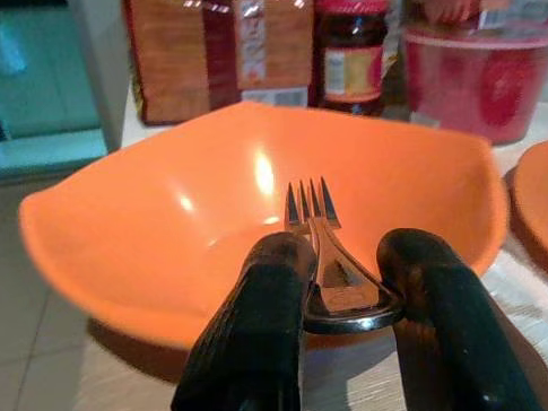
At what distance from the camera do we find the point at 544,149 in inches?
11.91

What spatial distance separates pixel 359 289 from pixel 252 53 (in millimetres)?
350

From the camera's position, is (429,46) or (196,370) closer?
(196,370)

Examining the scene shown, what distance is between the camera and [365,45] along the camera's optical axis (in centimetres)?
38.4

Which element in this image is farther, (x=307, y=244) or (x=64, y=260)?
(x=64, y=260)

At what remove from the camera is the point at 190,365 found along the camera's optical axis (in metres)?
0.068

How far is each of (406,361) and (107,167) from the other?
0.600 feet

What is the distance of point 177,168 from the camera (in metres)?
0.249

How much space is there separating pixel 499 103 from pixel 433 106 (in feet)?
0.166

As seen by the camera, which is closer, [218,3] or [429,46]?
[429,46]

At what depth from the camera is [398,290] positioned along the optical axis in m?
0.091

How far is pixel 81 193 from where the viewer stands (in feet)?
0.688

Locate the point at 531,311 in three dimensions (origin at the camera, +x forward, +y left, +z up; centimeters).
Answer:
(19.6, -11.5, -4.7)

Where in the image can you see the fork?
[323,262]

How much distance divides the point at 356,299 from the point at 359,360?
94 mm

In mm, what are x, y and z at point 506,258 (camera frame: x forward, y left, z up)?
(230, -122, -28)

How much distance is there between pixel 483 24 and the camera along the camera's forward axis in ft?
1.138

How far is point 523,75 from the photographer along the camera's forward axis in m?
0.329
